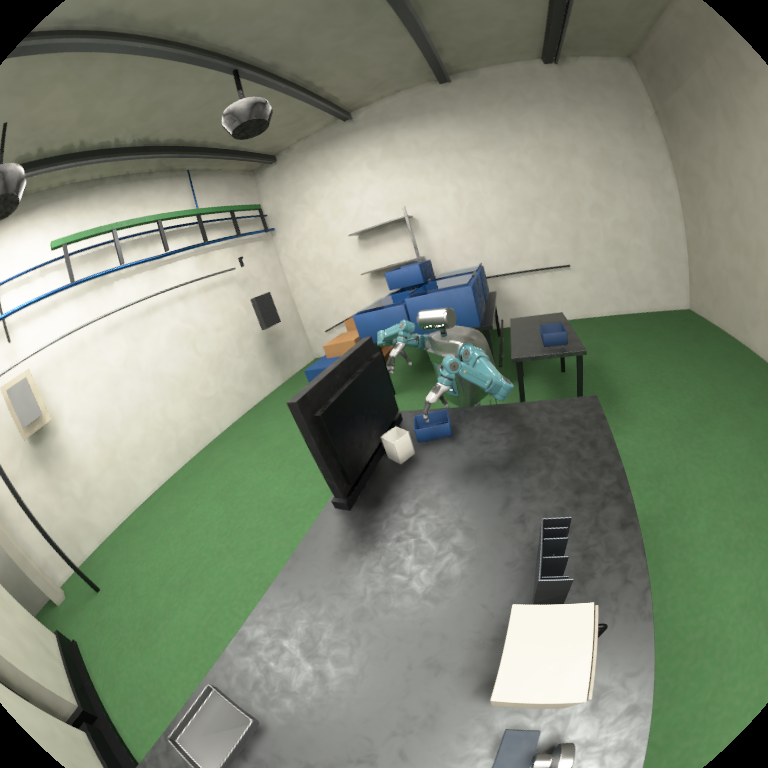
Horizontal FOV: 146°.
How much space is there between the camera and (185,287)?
4207mm

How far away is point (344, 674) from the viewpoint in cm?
54.9

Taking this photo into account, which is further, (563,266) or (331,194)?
(331,194)

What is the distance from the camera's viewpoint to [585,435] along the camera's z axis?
111.5 cm

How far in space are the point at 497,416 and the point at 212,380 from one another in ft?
15.79

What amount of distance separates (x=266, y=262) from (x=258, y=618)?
665.6 cm

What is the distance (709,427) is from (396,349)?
287.4 cm

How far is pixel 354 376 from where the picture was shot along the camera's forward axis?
1.30 m

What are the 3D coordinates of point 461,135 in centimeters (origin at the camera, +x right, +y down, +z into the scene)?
(134.4, -430.8, 384.7)

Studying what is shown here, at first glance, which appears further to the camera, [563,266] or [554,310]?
[554,310]

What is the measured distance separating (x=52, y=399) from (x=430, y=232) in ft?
21.46

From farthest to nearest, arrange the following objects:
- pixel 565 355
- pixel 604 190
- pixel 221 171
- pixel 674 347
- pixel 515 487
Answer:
pixel 221 171
pixel 604 190
pixel 674 347
pixel 565 355
pixel 515 487

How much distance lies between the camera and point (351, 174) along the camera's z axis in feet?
15.97

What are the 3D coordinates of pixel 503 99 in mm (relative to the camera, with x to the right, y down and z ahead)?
(2045, -4868, 3204)

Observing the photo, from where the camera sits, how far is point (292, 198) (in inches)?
216.75

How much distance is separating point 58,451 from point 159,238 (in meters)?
3.66

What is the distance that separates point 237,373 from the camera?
5.20m

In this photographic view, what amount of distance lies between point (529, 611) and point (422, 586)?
0.42m

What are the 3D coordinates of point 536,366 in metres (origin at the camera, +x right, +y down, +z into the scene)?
(1.998, -0.229, 3.596)

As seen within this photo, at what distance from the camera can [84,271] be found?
2533 millimetres

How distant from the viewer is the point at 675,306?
3629 mm

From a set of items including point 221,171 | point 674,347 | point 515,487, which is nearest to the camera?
point 515,487
